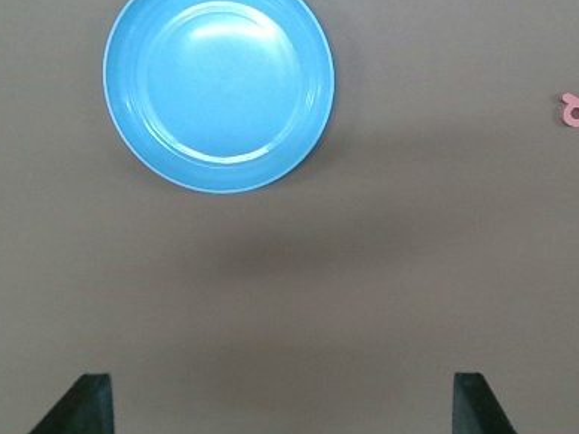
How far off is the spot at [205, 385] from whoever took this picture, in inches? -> Roughly 23.8in from the viewpoint.
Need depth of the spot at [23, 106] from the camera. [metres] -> The camera is 0.528m from the spot at [23, 106].
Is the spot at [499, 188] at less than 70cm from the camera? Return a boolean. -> true
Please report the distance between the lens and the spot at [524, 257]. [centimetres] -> It's about 55.7cm away.
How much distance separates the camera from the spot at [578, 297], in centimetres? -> Close to 56.8cm.
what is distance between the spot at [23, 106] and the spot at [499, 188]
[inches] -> It's about 17.6in.
